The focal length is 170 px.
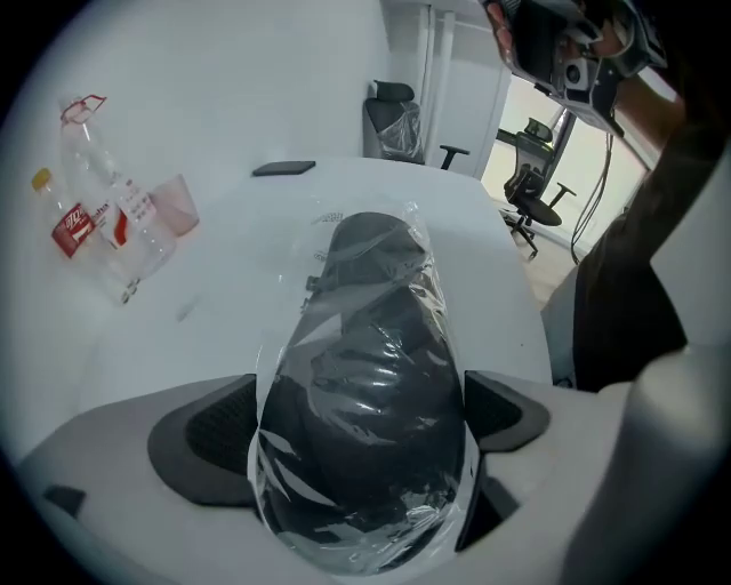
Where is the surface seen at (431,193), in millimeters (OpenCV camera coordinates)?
(122, -186, 284)

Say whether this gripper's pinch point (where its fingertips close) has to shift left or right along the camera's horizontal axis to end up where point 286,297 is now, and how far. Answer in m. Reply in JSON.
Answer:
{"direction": "left", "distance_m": 0.079}

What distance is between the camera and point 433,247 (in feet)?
0.627

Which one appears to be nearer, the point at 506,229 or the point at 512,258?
the point at 512,258

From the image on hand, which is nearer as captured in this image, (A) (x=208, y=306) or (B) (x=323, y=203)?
(A) (x=208, y=306)

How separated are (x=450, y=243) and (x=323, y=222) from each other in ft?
0.544

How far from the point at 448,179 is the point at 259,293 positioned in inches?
17.50

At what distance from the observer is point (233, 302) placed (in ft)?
0.463

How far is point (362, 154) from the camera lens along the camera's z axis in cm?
111.3

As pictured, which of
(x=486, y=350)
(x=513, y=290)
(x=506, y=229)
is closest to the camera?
(x=486, y=350)

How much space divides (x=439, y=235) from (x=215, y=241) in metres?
0.319

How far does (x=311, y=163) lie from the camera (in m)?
0.366

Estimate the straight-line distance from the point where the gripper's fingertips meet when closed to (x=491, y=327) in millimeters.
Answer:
109

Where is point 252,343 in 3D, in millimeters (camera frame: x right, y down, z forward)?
(-90, 40, 119)

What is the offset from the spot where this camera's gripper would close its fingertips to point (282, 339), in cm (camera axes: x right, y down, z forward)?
(-7.2, -1.7, 1.3)

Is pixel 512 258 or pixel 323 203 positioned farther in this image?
pixel 323 203

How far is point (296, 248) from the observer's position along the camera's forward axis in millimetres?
185

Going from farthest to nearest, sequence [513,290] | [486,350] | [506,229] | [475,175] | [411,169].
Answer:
[475,175] → [411,169] → [506,229] → [513,290] → [486,350]

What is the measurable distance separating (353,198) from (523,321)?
28.4 cm

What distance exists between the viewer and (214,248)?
0.194 metres

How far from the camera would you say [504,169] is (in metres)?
1.532

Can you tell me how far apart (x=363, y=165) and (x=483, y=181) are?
95.88 inches

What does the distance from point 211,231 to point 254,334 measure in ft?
0.769

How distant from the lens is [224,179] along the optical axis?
0.290 metres

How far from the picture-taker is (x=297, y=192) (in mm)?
279

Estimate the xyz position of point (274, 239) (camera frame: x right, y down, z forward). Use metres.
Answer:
(-0.115, -0.067, 0.196)
